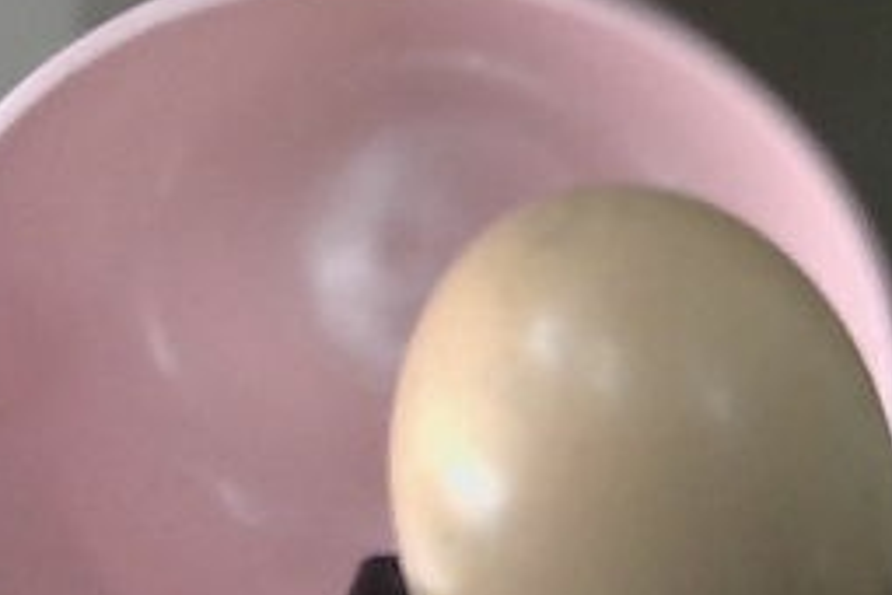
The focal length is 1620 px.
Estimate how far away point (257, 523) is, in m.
0.254
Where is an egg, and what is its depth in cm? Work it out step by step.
Position in the image: (645, 481)
Endpoints: (407, 582), (881, 423)
Size in the image = √((881 - 407)² + (582 - 423)²) = 500 px
True size ≈ 4.5 cm
Depth = focal length × true size / size in the image = 1620 × 4.5 / 500 = 14.6 cm
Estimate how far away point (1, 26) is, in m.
0.247
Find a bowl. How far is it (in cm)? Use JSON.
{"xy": [173, 264], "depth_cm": 24.5}
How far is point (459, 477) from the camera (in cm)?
14.0
